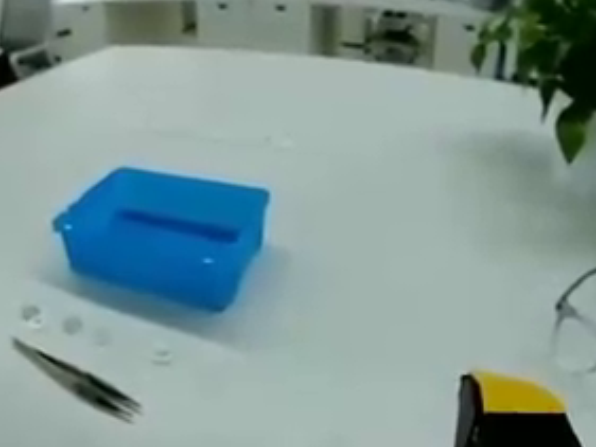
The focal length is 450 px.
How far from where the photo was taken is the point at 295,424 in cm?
27.2

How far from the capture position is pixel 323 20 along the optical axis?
2873mm

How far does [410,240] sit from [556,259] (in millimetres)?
172

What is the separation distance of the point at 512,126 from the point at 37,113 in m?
0.879

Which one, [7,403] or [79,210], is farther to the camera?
[79,210]

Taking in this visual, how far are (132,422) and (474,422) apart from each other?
236mm

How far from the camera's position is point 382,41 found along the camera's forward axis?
420.4 centimetres

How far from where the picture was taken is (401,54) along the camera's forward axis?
13.931 ft

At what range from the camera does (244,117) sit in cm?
71.3

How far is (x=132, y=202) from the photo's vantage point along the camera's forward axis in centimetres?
44.3

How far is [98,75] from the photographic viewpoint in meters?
0.915

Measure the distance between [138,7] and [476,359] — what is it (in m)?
3.696

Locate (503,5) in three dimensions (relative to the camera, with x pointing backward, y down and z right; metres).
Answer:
(-2.747, -1.481, 1.583)

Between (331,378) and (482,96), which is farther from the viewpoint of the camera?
(482,96)

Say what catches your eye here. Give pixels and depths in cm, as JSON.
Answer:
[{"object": "washers", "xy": [100, 335], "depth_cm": 31.5}, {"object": "container", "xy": [160, 234], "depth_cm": 42.6}, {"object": "tweezers", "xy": [79, 382], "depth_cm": 27.5}]

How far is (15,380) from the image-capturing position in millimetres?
263

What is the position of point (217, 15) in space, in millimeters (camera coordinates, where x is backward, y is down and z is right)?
(-2662, -1349, -489)

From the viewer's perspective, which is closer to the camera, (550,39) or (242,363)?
(242,363)
